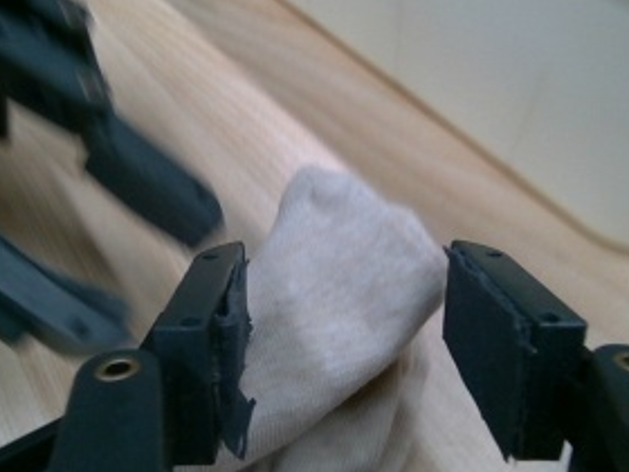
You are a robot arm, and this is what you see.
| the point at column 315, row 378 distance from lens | 9 centimeters |
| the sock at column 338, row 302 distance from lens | 10 centimeters |
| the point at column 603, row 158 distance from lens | 14 centimeters |
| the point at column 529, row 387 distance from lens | 7 centimeters |
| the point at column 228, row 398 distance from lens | 7 centimeters |
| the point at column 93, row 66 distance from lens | 13 centimeters |
